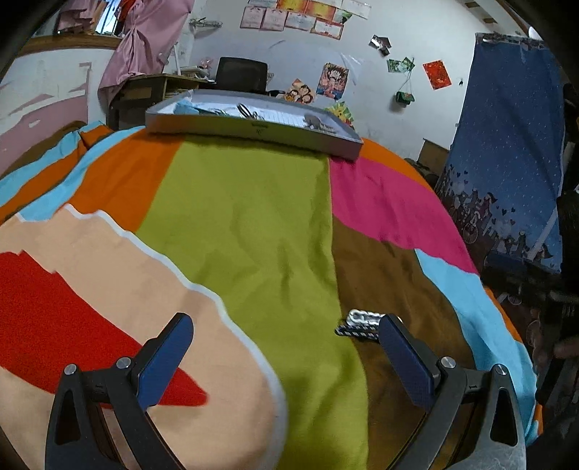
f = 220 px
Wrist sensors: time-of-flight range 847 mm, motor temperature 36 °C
1. What's the range from the camera to the grey flat tray @ 253,131 (mm)? Reply in plain English.
277 mm.
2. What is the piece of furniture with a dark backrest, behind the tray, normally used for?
It is normally used for sitting on.
3. For this image, determine the depth of the blanket @ 238,224. Answer in mm. Reply in plain English.
That's 232 mm.
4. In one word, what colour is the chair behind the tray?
Black
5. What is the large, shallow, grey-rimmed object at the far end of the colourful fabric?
It is a tray with a few items in it.
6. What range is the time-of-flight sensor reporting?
The time-of-flight sensor is reporting 847 mm.
